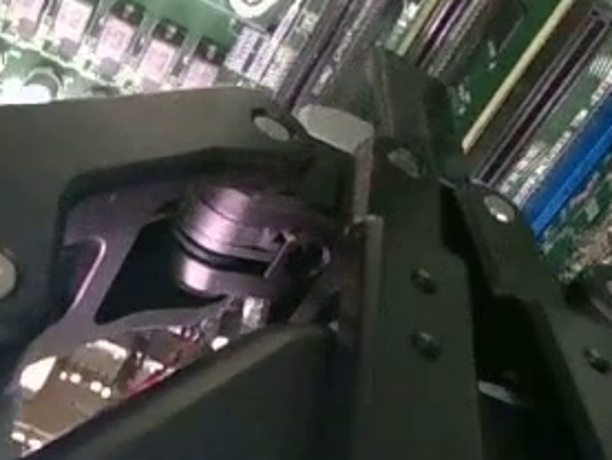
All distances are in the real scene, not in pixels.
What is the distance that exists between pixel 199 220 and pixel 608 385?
5.3 cm

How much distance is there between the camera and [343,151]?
135 millimetres

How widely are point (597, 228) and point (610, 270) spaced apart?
2.36 inches

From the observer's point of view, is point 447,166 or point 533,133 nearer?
point 447,166

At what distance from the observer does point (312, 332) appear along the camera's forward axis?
0.091 m

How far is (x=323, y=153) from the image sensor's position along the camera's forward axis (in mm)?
131

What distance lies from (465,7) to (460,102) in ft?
0.076

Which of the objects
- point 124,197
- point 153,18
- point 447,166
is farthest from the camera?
point 153,18

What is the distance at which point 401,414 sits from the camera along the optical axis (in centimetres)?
7.7

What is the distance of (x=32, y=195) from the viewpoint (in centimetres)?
8.5

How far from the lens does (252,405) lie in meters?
0.079

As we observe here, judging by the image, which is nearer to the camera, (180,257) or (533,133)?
(180,257)

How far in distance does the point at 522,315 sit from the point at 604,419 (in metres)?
0.021

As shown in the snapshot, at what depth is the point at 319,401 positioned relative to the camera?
0.083m

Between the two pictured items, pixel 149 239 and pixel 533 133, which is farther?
pixel 533 133

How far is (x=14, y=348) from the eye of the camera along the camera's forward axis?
2.85 inches

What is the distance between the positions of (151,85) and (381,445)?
0.490ft

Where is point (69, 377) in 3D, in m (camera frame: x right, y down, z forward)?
(-0.063, 0.039, 0.239)

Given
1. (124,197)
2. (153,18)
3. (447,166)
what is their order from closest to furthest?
(124,197)
(447,166)
(153,18)

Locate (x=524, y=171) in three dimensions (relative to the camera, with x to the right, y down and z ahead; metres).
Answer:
(0.054, -0.014, 0.213)

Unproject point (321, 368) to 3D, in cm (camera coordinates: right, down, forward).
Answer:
(0.2, 1.3, 8.7)

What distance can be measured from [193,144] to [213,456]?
44 millimetres

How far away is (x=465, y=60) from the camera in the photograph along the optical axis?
195 mm
